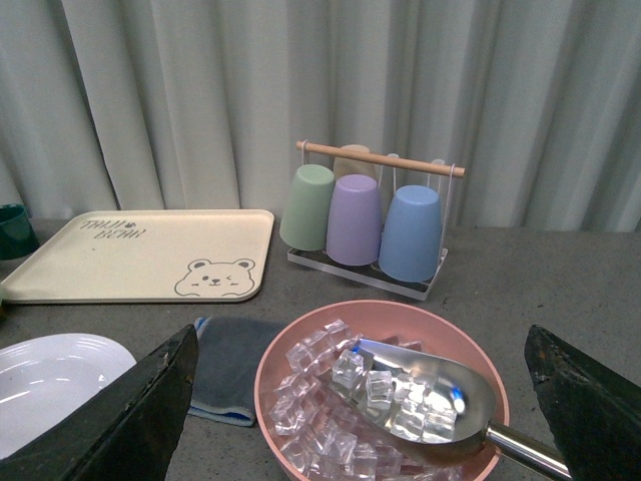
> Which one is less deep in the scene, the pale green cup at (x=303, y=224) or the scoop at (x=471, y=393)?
The scoop is nearer.
